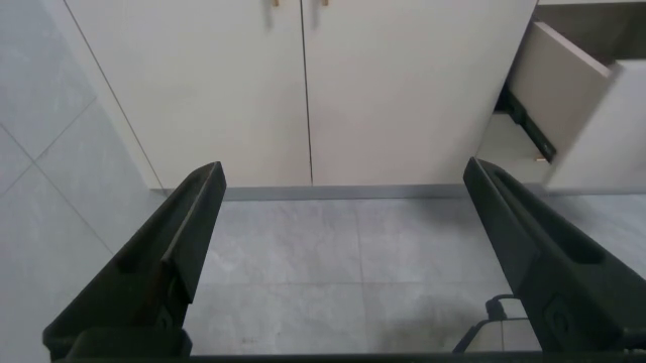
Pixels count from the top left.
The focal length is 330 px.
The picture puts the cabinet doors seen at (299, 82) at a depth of 66 cm.
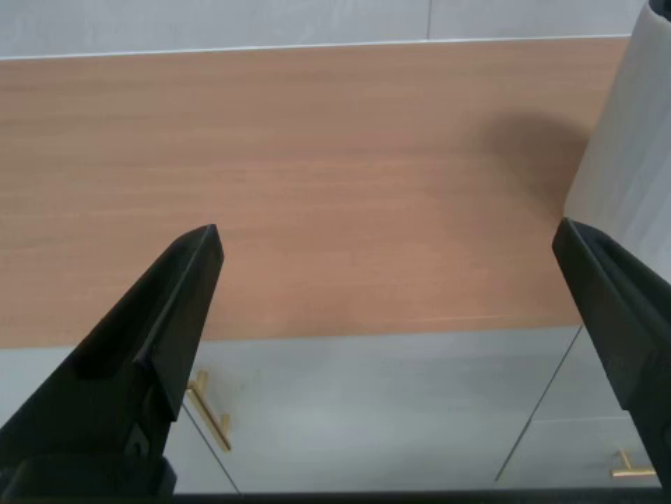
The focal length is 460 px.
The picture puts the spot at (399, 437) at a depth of 56 cm.
